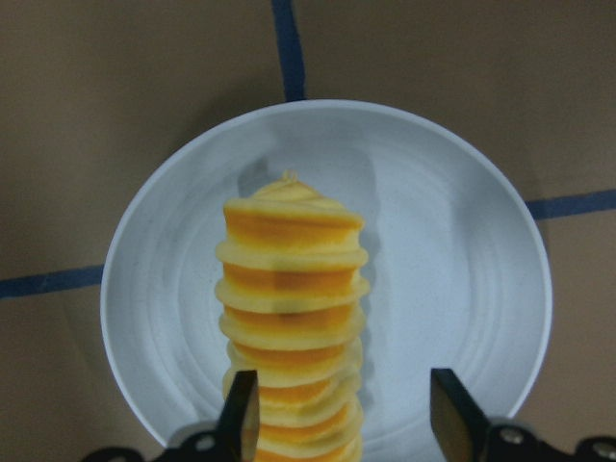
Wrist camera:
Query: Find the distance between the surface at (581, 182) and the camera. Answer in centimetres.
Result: Approx. 20.9 cm.
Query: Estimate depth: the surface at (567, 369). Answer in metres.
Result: Approx. 0.238 m.
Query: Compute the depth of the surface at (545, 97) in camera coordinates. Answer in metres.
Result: Approx. 0.197 m.
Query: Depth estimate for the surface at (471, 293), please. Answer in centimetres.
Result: Approx. 22.0 cm.
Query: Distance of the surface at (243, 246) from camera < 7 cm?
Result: No.
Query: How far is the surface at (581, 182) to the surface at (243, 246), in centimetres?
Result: Approx. 15.9 cm.
